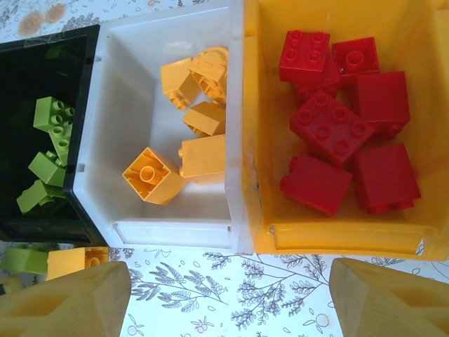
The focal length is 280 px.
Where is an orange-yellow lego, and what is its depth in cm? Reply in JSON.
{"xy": [74, 260], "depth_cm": 23.3}
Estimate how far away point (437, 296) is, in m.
0.067
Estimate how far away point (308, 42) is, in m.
0.197
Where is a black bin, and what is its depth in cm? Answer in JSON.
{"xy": [28, 77], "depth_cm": 27.3}
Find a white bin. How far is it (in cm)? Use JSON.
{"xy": [133, 84], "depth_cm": 24.9}
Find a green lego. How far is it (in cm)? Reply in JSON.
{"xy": [24, 260], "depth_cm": 24.9}
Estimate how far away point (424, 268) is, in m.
0.193
